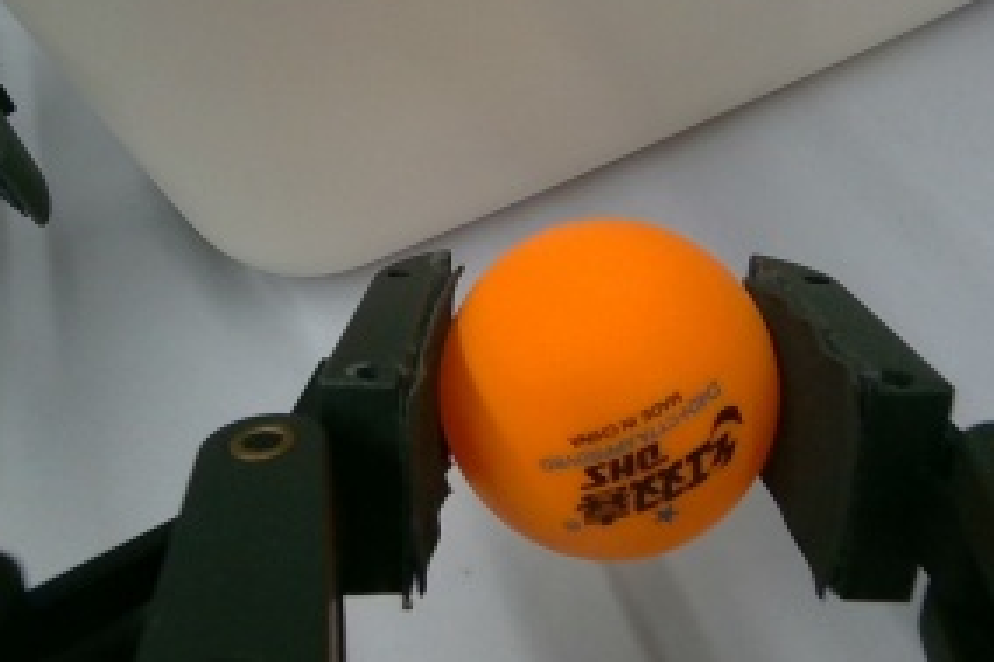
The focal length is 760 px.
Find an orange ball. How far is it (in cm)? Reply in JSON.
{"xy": [610, 362], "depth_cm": 6.5}
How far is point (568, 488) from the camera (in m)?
0.06
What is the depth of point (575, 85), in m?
0.16
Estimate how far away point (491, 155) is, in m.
0.16
